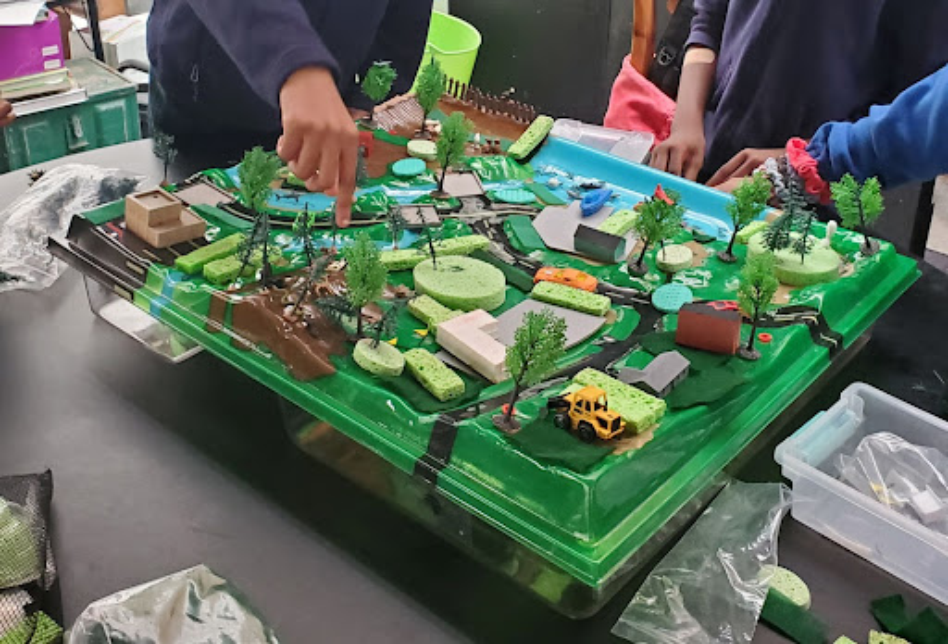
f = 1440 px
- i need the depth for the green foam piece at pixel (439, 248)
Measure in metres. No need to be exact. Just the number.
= 1.4
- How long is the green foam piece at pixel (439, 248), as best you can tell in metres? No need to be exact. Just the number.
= 0.1
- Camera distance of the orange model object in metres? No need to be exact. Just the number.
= 1.4
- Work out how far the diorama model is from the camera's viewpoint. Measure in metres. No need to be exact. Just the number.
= 1.3
